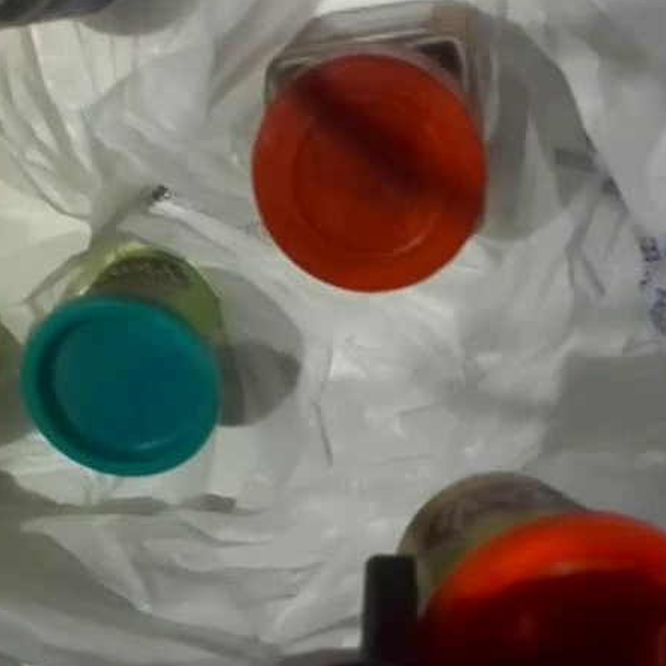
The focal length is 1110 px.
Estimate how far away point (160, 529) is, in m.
0.347
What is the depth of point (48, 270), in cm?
31.9
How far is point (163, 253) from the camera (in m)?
0.313
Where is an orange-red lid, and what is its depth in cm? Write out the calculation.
Position in the image: (372, 174)
Edge pixels: (369, 53), (369, 291)
Size in the image = 291 - 53 = 238 px
True size ≈ 4.3 cm
Depth = focal length * true size / size in the image = 1110 * 4.3 / 238 = 20.1 cm
